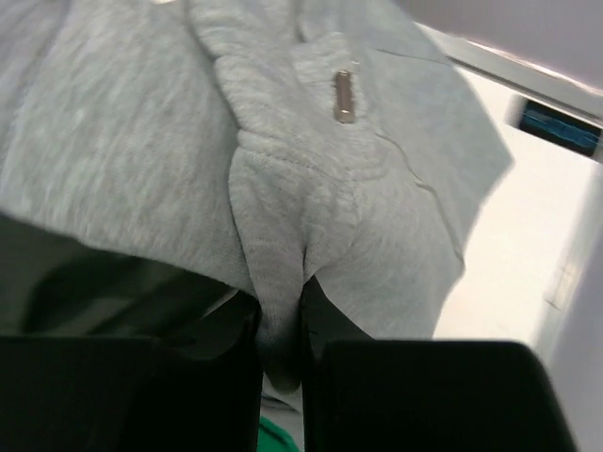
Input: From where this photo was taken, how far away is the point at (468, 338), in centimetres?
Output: 41 centimetres
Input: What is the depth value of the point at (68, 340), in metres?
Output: 0.03 metres
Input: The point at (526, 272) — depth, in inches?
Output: 16 inches
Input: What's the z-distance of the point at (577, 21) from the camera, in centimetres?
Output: 35 centimetres
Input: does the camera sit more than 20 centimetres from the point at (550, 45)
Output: yes
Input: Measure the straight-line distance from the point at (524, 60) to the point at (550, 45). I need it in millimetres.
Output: 27 millimetres
